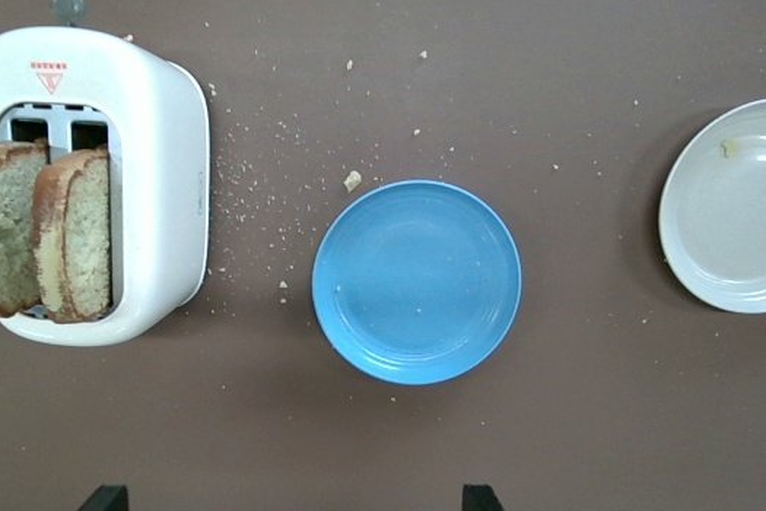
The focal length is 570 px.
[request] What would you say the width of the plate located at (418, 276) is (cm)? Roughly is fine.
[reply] Around 20 cm, I'd say.
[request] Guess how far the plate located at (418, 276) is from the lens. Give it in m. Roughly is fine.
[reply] About 0.55 m.
